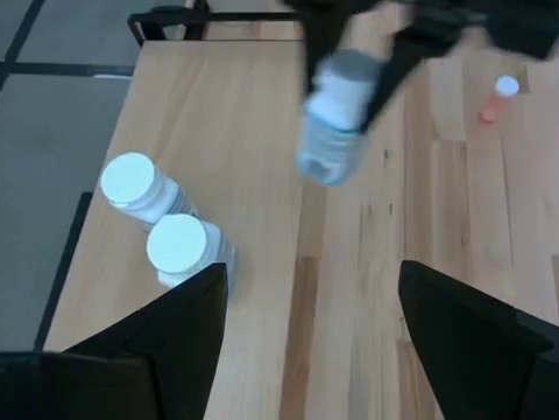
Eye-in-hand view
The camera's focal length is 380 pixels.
Query: In the actual world, the spot at pixel (x=12, y=28) is how far from the spot at pixel (x=124, y=46)? Reply in plain English.
Result: They're about 2.1 feet apart.
Query: How much more depth does the spot at pixel (x=241, y=379) have than the spot at pixel (x=199, y=356)? Reply in plain English.
Result: Depth difference is 0.7 feet.
Query: From this vantage point, how far off is the spot at pixel (x=79, y=134)? Reply in plain English.
Result: I'd say 5.1 feet.
Query: How far from the camera would you say the spot at pixel (x=124, y=46) is? Reply in plain English.
Result: About 5.7 feet.
